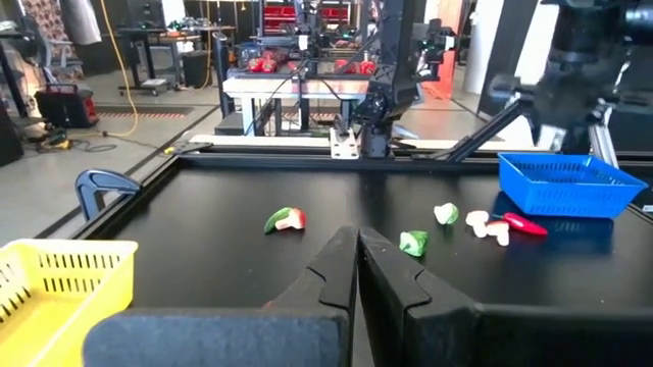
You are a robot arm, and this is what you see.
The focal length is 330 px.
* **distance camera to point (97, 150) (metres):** 2.97
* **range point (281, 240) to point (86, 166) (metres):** 2.94
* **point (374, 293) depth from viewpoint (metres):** 0.08
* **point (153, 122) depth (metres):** 3.64
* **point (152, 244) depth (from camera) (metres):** 0.38
